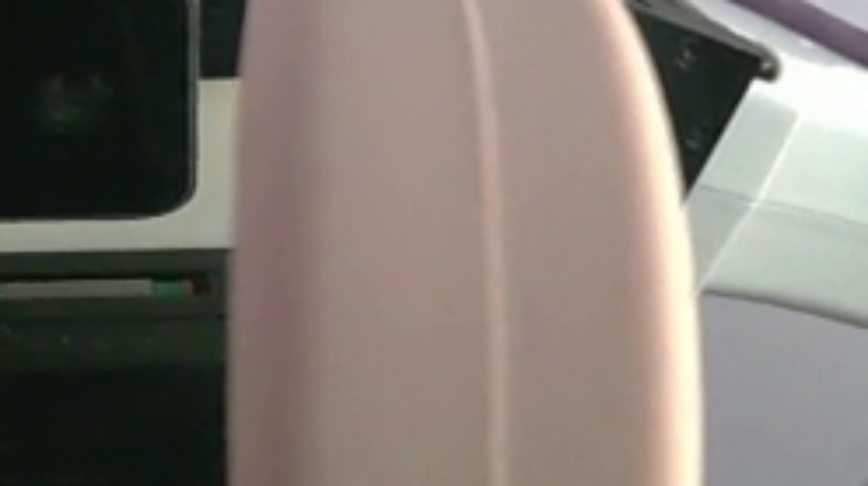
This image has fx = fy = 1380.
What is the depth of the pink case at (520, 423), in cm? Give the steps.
Real size ≈ 2.1 cm
Endpoints: (232, 423), (698, 423)
Apparent size = 698 - 232 = 466 px
Distance = focal length · real size / apparent size = 1380 · 2.1 / 466 = 6.2 cm
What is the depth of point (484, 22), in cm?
6.9
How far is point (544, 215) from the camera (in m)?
0.062
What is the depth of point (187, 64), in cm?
13.0
